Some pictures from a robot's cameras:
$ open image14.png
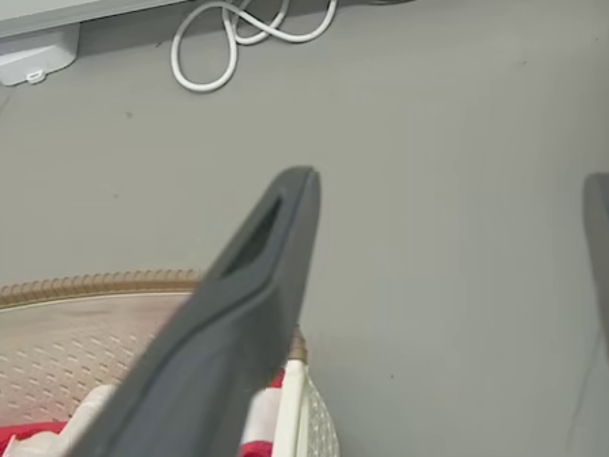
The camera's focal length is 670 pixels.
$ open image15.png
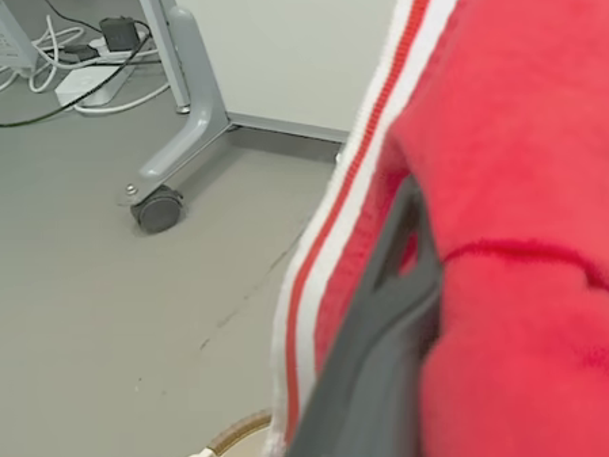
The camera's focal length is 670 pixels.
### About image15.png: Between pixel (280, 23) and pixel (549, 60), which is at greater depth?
Pixel (280, 23).

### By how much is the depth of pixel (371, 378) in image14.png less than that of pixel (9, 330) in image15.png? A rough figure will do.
39cm.

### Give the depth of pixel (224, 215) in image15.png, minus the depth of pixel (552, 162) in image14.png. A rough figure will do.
41cm.

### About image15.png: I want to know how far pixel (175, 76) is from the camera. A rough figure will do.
About 115cm.

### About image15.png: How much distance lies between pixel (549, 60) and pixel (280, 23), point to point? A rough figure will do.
About 79cm.

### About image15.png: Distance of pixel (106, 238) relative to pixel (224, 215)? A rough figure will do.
About 16cm.

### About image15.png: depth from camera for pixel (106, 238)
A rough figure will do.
About 96cm.

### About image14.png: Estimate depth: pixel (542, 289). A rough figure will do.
About 47cm.

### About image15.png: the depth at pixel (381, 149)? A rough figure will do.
About 10cm.

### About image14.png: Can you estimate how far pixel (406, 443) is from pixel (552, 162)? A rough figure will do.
About 25cm.

